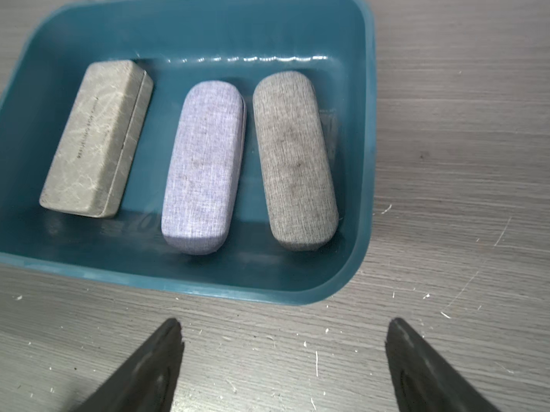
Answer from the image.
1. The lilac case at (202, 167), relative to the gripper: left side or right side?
Left.
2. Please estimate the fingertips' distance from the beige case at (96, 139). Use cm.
About 25.8 cm.
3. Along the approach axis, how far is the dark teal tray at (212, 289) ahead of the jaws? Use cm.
About 5.8 cm.
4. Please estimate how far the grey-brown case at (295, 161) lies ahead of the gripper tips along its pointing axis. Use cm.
About 13.4 cm.
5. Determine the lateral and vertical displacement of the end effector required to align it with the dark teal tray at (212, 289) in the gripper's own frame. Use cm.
5.3 cm left, then 4.5 cm down.
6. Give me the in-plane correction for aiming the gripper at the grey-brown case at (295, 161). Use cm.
0.0 cm right, then 0.7 cm up.
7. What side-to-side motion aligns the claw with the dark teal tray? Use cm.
5.3 cm left.
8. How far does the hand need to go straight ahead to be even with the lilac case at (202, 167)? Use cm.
About 14.6 cm.
